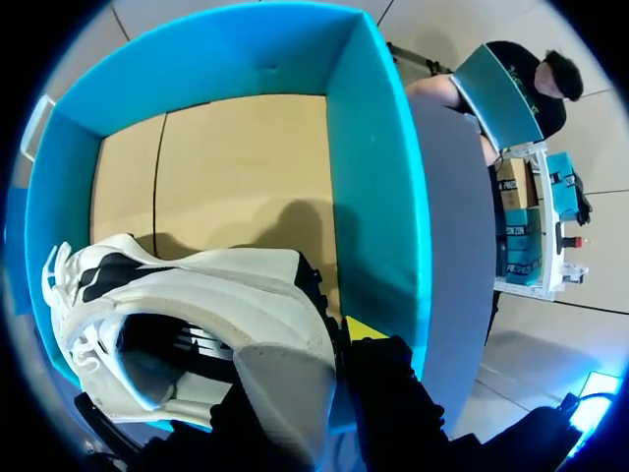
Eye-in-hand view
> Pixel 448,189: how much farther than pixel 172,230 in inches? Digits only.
3.3
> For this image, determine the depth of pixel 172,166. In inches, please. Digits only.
6.9
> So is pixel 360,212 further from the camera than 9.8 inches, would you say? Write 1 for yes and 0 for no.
0
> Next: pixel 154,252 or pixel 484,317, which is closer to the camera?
pixel 154,252
